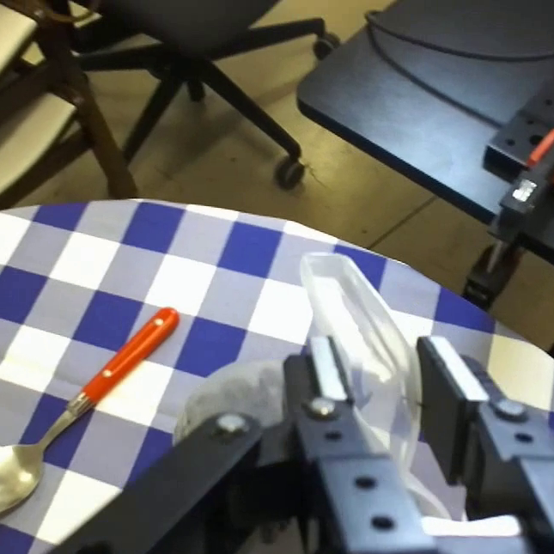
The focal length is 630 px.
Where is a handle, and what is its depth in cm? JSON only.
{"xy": [158, 327], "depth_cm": 45.6}
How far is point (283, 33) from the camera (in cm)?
169.0
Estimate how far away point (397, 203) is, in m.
1.451
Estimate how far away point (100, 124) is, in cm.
118.8
